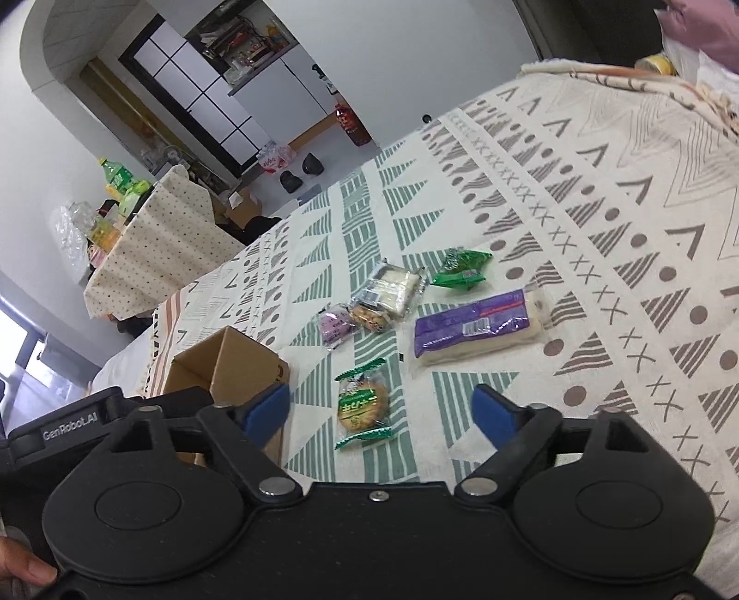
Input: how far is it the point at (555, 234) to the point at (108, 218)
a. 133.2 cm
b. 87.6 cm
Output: a.
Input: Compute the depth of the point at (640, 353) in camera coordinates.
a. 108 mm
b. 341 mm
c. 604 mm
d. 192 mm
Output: d.
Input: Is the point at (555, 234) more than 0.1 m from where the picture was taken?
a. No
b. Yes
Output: b.
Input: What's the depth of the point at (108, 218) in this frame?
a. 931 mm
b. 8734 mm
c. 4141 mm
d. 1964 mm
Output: a.
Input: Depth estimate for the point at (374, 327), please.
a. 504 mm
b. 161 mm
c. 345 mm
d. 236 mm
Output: c.
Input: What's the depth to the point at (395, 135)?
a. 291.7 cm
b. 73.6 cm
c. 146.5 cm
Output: c.
